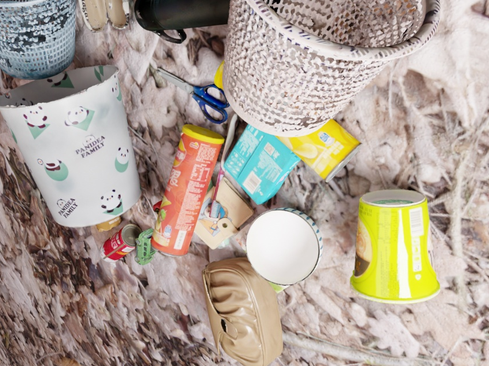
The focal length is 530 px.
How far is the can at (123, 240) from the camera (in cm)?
119.5
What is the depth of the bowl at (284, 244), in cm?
81.7
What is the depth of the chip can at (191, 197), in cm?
89.1
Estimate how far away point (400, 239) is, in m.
0.625
